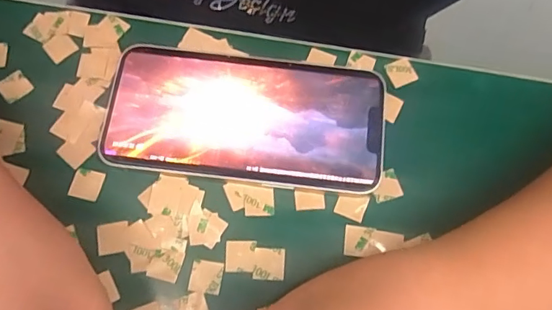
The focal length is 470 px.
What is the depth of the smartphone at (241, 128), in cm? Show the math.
Opposite edges: (107, 104), (383, 137)
Real span across the line of sight ≈ 14.8 cm
Apparent span = √((383 - 107)² + (137 - 104)²) = 278 px
Distance = focal length · real span / apparent span = 470 · 14.8 / 278 = 25.0 cm
